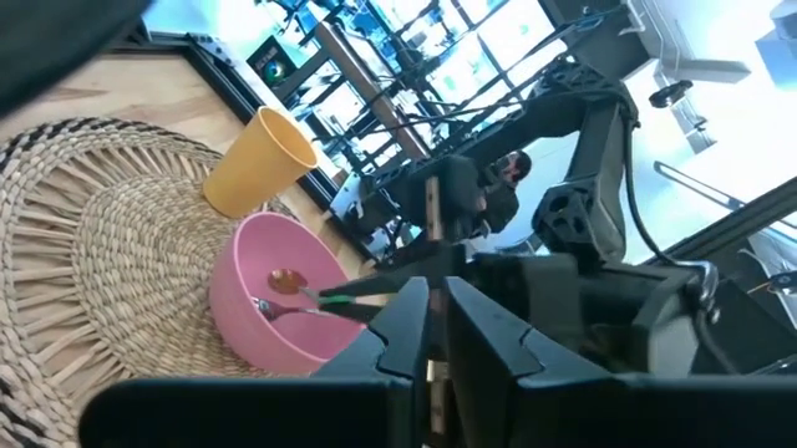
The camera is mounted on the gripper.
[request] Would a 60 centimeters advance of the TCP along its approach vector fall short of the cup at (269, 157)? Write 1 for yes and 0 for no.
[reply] 0
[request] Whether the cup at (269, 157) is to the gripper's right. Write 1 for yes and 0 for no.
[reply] 0
